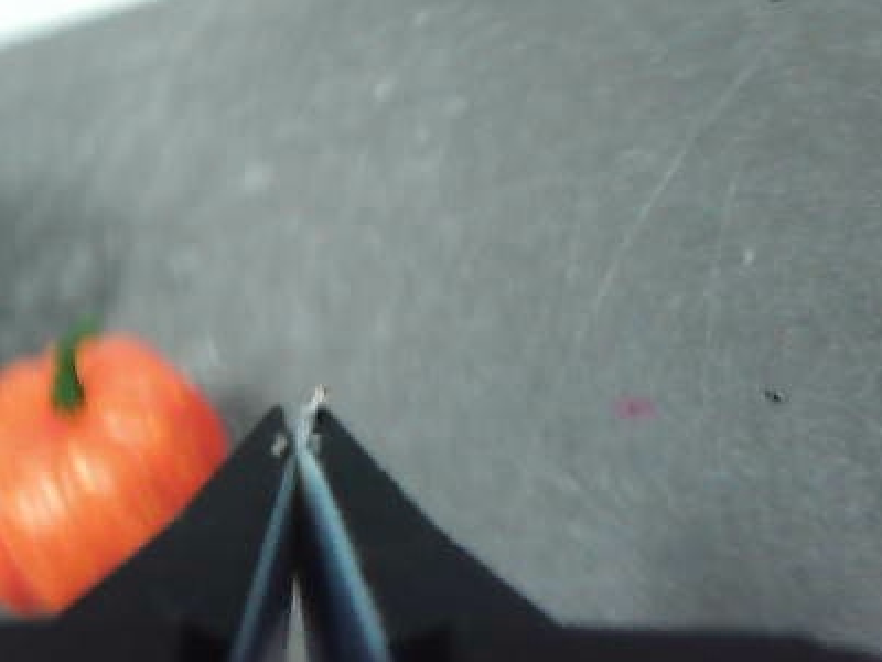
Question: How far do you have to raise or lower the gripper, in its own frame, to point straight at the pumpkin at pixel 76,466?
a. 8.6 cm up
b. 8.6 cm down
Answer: b

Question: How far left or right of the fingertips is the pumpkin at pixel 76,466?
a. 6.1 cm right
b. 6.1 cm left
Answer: b

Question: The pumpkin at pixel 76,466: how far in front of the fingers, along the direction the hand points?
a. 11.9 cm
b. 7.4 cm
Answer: a

